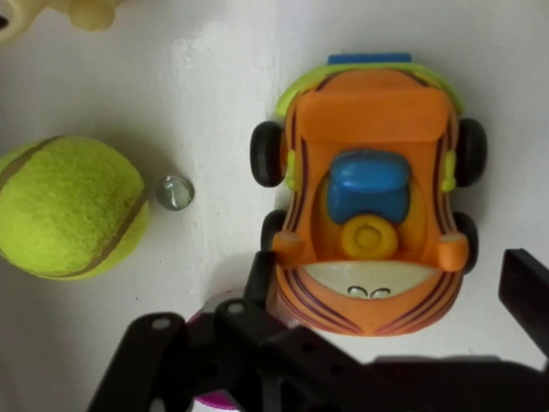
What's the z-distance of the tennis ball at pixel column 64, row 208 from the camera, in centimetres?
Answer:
16.8
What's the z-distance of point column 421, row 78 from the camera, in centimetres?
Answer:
14.4
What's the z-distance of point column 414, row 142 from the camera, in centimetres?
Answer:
13.9
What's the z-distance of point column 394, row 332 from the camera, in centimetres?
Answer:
15.6
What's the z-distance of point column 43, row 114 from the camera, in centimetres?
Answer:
21.8
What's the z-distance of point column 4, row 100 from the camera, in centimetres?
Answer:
21.9
